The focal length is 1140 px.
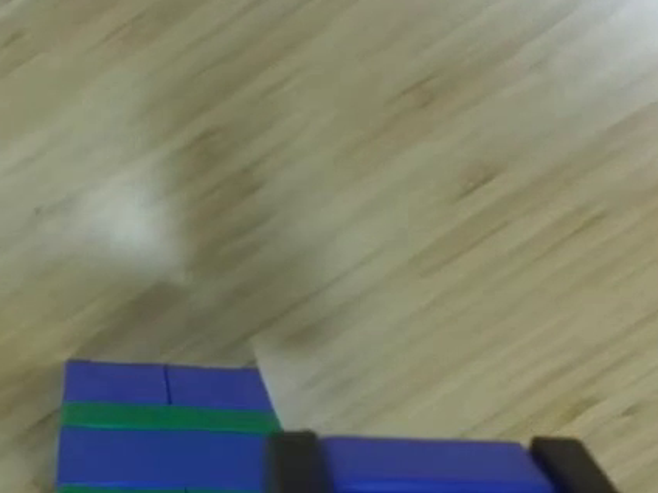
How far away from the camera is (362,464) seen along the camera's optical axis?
0.16 m

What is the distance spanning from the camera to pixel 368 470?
0.15m

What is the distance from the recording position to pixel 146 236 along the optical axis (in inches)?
13.85

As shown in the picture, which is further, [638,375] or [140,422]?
[638,375]

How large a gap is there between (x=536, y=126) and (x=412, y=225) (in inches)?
1.91

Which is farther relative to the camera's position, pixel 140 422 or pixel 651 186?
pixel 651 186

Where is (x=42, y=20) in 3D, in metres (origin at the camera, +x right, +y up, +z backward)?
(-0.083, 0.065, -0.332)

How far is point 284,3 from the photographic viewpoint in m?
0.34

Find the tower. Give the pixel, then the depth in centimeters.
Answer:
(159, 455), 28.5 centimeters

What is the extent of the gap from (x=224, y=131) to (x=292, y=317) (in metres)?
0.06

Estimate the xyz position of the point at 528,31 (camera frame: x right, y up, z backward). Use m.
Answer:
(0.059, 0.064, -0.360)

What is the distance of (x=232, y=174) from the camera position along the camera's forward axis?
352mm

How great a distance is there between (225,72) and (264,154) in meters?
0.03

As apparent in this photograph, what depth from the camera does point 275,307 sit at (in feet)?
1.20

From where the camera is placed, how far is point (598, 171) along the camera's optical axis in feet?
1.23

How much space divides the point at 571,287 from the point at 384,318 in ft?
0.21

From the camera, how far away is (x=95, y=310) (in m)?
0.35

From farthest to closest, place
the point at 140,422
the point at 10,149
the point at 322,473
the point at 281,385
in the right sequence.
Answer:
the point at 281,385, the point at 10,149, the point at 140,422, the point at 322,473
